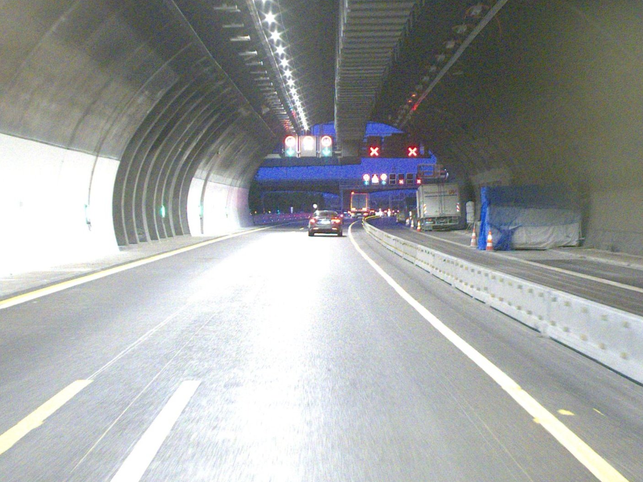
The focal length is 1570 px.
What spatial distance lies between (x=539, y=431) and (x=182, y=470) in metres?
2.70

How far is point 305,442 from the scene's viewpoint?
1013 cm

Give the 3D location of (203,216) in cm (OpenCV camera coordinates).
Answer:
(-599, -126, 7948)

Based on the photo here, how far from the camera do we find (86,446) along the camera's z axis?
10.0 meters

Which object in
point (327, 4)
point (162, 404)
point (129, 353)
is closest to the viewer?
point (162, 404)

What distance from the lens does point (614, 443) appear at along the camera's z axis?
10167mm

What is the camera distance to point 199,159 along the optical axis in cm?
7528

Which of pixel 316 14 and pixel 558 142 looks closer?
pixel 316 14

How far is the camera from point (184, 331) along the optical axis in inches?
750

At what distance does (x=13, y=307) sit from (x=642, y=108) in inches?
1090

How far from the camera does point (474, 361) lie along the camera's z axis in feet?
51.5

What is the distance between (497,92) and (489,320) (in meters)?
48.7

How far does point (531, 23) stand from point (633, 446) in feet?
127

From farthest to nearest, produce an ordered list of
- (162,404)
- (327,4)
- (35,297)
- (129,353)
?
1. (327,4)
2. (35,297)
3. (129,353)
4. (162,404)

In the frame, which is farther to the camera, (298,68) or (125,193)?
(298,68)

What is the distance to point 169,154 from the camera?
2391 inches

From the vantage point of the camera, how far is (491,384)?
13522 mm

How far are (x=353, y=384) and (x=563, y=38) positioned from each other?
114 feet

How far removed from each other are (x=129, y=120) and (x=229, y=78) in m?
13.0

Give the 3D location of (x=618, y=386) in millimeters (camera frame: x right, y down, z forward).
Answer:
(2542, 1230, 13433)

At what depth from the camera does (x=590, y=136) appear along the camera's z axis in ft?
189

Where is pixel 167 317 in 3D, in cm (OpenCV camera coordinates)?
(-211, 104, 2159)

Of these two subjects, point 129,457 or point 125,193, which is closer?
point 129,457
